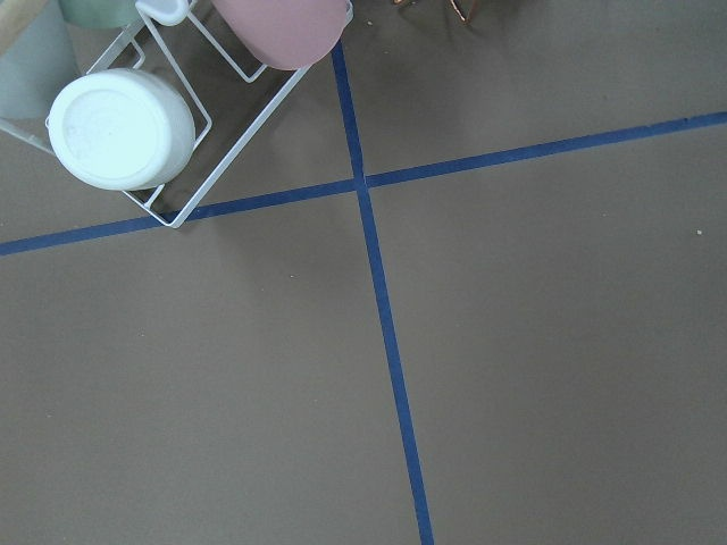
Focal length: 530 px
Prompt: Report the depth value at the cup rack located at <175, 223>. Use a full sentence.
Response: From where the picture was taken, the cup rack located at <175, 223> is about 42 centimetres away.

Prompt: Estimate how far from the lens point <234, 210> is. Use a full sentence.
Response: The camera sees point <234, 210> at a depth of 42 centimetres.

Prompt: From this vantage point, how far off is point <383, 487>? Use a full sentence.
Response: Point <383, 487> sits 42 centimetres from the camera.

Prompt: Estimate depth: point <652, 135>. Use a full sentence.
Response: Relative to the camera, point <652, 135> sits at a depth of 42 centimetres.

